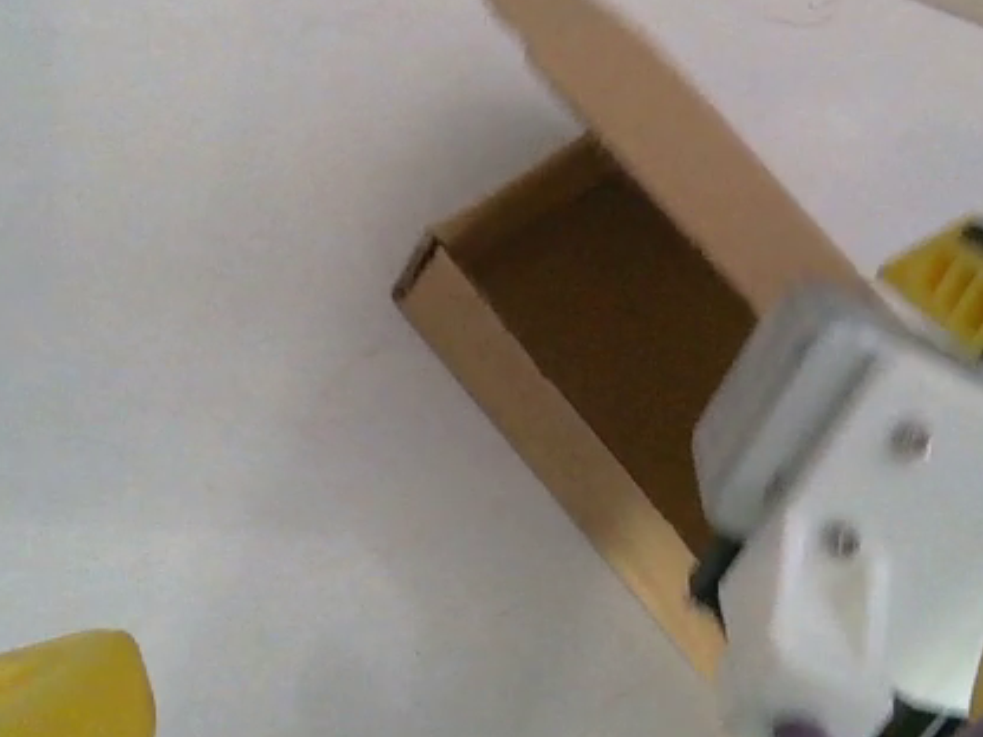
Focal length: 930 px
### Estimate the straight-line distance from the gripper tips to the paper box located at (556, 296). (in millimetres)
309

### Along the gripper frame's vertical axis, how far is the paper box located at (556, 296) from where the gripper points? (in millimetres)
down by 88

